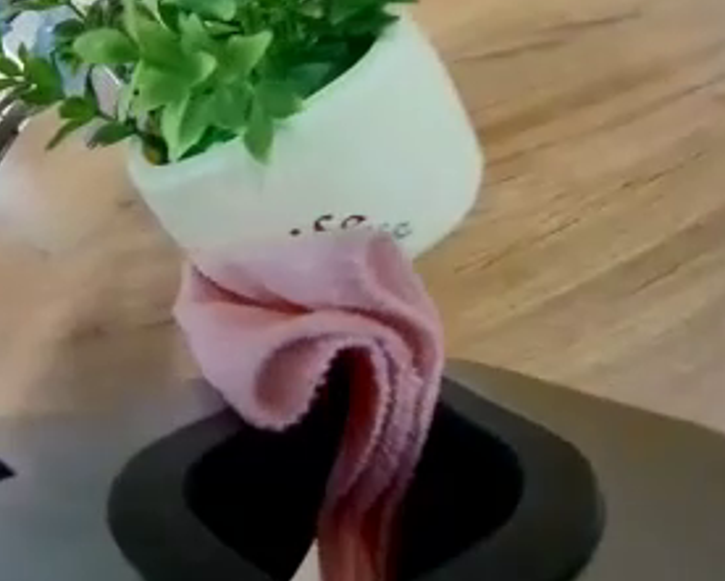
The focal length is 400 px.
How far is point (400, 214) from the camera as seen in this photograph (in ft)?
0.420

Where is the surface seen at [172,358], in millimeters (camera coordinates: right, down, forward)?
(-85, 34, 178)

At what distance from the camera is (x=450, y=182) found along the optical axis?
5.20 inches

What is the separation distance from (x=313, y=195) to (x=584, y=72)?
14.0 cm

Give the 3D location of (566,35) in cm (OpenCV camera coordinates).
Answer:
(10.7, -12.4, 16.0)

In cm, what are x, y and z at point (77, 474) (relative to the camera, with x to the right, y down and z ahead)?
(-13.2, 9.6, 17.2)

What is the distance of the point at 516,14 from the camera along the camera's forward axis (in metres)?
0.180

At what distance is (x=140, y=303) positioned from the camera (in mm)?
202

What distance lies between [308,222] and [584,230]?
3.64 inches

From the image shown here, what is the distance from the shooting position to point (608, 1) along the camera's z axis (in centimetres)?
15.6

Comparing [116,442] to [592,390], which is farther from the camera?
[116,442]

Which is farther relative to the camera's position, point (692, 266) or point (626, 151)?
point (626, 151)

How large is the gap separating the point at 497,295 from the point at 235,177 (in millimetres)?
91

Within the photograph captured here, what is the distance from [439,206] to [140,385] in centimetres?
15.5

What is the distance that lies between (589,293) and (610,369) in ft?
0.080

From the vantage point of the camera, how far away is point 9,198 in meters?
0.367

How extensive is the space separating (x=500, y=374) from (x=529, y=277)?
0.107 feet

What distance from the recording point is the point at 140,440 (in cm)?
16.6

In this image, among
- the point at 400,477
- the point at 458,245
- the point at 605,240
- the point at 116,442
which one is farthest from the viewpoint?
the point at 116,442

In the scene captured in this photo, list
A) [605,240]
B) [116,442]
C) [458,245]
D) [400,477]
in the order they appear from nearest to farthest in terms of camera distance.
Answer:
[400,477] < [605,240] < [458,245] < [116,442]

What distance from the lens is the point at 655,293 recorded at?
0.109 metres

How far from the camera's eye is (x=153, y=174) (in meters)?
0.113

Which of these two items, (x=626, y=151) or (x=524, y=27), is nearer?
(x=626, y=151)
